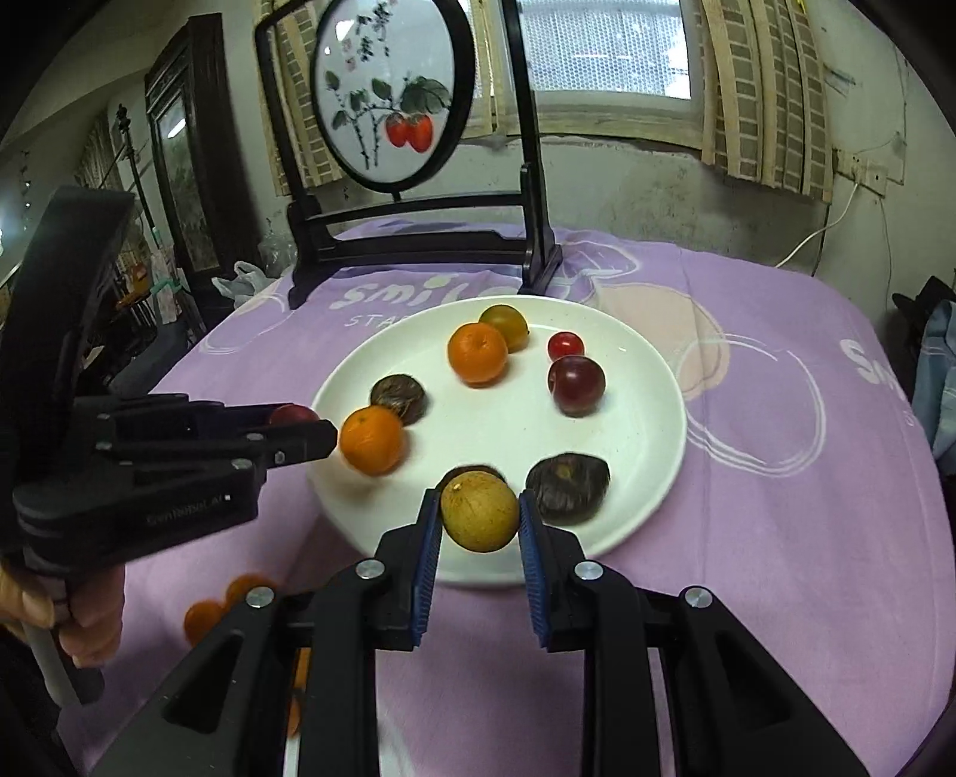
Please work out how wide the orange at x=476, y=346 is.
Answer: 4.3 cm
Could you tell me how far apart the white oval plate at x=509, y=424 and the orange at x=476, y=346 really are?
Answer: 6.0 cm
